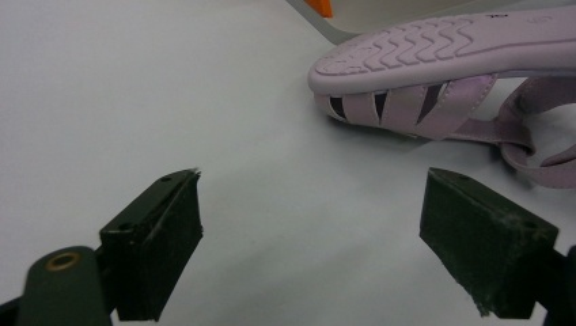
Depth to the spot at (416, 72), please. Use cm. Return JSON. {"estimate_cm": 12.8}
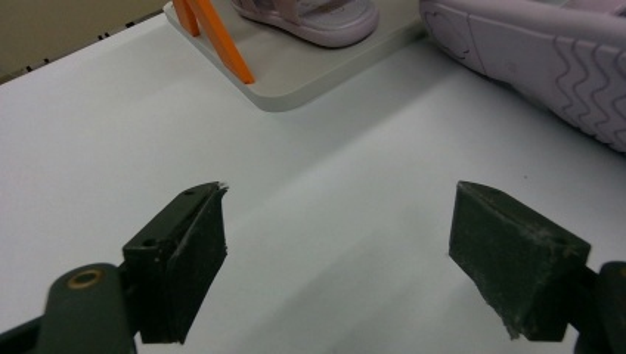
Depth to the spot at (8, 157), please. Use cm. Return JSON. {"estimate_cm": 23.3}
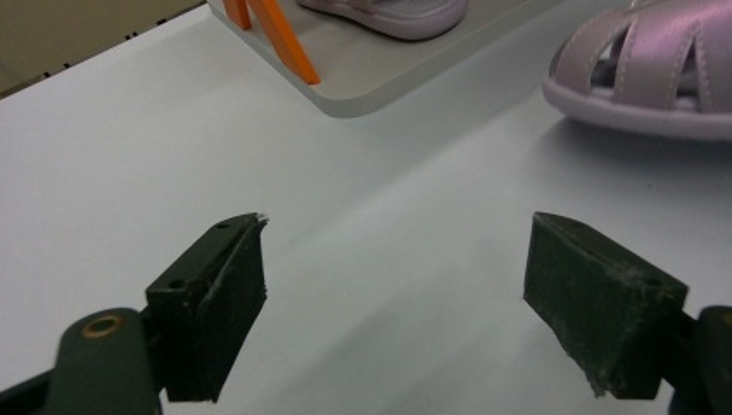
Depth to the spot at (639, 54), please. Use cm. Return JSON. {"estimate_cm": 12.4}
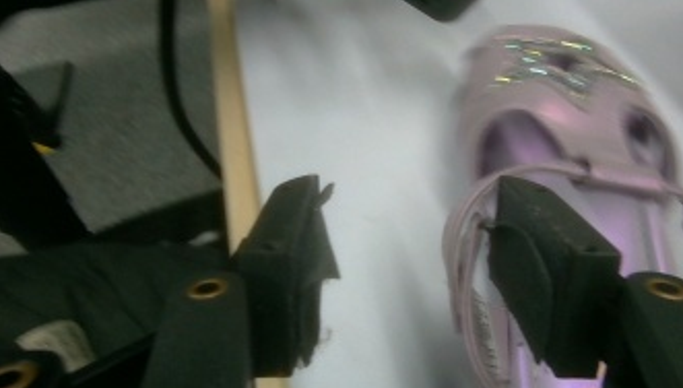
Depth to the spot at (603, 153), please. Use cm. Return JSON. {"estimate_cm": 12.9}
